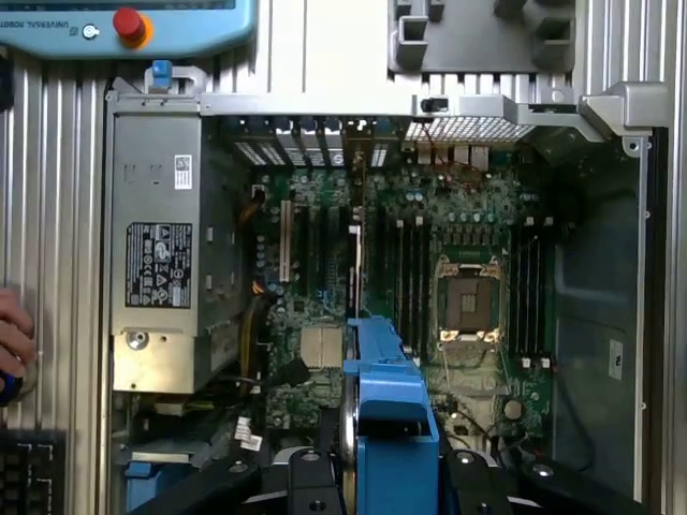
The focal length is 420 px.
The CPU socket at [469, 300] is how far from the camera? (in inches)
about 18.0 in
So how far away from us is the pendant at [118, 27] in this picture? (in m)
about 0.426 m
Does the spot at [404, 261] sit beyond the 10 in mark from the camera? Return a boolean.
true
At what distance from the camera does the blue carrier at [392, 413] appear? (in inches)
about 4.1 in
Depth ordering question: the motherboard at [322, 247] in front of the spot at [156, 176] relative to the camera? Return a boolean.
false
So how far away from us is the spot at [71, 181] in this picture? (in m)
about 0.495 m
